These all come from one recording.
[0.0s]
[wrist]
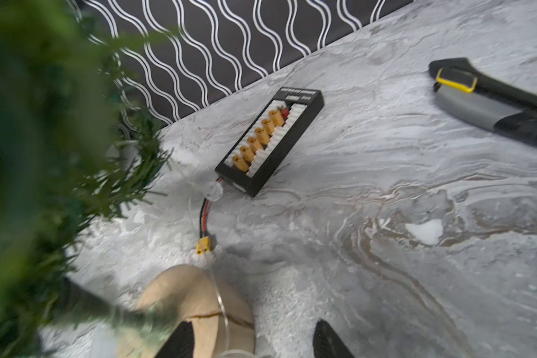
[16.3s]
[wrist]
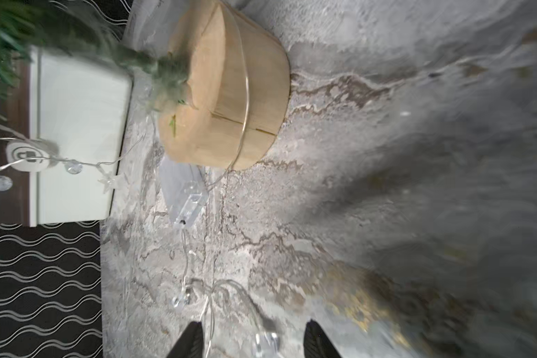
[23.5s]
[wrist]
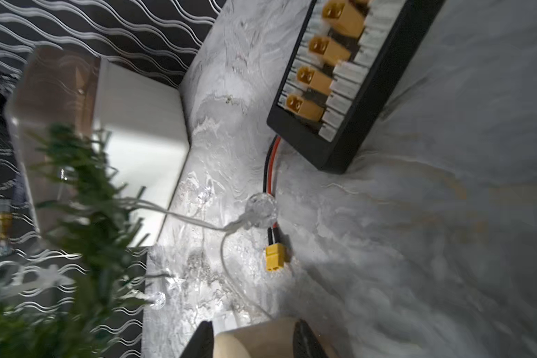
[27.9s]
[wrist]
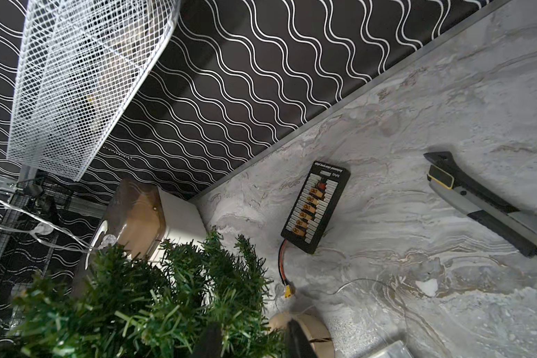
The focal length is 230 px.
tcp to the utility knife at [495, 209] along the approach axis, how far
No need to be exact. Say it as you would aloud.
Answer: fifteen centimetres
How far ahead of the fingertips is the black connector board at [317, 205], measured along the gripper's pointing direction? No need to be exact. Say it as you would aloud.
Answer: twenty-nine centimetres
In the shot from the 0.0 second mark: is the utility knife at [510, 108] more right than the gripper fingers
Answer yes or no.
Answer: yes
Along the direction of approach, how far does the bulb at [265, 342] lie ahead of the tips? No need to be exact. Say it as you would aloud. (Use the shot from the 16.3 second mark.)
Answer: four centimetres
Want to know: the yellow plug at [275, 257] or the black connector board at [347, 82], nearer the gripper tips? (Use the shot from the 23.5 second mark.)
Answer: the yellow plug
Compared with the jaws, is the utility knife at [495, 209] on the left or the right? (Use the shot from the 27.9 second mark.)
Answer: right
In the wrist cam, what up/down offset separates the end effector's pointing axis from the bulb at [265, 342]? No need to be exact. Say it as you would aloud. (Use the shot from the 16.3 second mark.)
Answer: six centimetres down
